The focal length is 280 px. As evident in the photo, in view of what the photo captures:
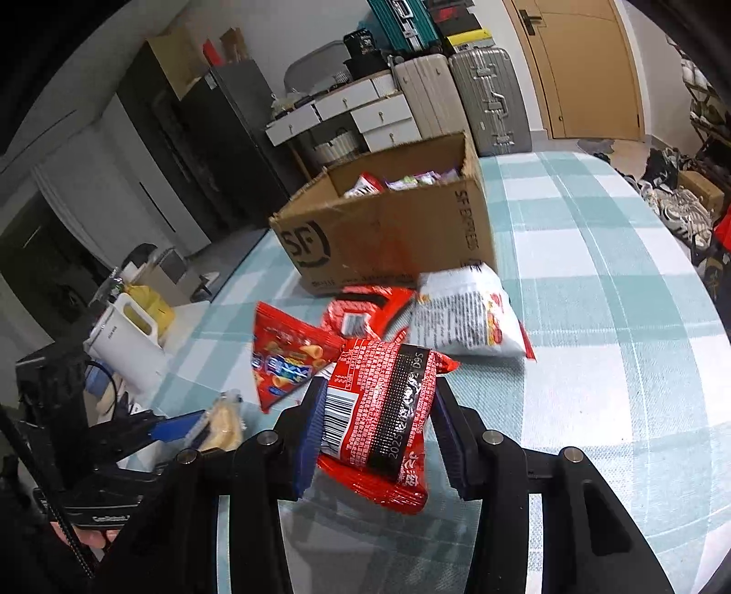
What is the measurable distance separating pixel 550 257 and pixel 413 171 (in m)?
0.175

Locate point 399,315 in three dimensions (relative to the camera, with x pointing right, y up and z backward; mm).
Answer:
(17, 0, -225)

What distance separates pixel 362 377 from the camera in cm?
11.4

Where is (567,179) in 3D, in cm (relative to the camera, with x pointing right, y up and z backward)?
(24.6, 17.7, -27.1)

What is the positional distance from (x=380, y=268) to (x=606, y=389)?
0.623 feet

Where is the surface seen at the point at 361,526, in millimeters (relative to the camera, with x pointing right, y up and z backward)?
(-10, -120, -127)

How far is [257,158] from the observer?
61.52 inches

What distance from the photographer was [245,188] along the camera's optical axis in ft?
5.922

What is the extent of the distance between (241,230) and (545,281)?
2511 millimetres

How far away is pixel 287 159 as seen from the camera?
1685 millimetres

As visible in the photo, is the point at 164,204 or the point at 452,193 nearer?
the point at 452,193

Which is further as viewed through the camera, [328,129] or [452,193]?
[328,129]

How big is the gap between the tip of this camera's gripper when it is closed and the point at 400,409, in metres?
0.025

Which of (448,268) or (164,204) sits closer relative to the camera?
(448,268)

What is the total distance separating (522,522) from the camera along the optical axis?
45mm

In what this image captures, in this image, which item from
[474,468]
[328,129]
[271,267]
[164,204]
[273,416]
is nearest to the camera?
[474,468]

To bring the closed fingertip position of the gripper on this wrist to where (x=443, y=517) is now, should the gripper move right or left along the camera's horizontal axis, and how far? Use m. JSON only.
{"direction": "right", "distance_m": 0.033}

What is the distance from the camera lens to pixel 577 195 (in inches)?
9.55

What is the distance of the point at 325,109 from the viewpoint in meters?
1.256

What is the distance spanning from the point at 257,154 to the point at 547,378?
2.004m

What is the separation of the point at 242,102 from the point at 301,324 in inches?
77.91

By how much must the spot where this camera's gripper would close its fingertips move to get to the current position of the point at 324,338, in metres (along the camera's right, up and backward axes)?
(-0.041, 0.020, -0.076)

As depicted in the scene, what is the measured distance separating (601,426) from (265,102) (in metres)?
2.245

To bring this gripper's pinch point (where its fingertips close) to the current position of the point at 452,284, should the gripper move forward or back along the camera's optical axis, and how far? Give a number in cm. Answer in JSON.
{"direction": "forward", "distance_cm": 3.4}

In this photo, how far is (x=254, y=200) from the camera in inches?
73.93

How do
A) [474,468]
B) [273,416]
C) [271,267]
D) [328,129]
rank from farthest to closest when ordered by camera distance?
[328,129], [271,267], [273,416], [474,468]

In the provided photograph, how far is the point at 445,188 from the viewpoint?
0.515 feet
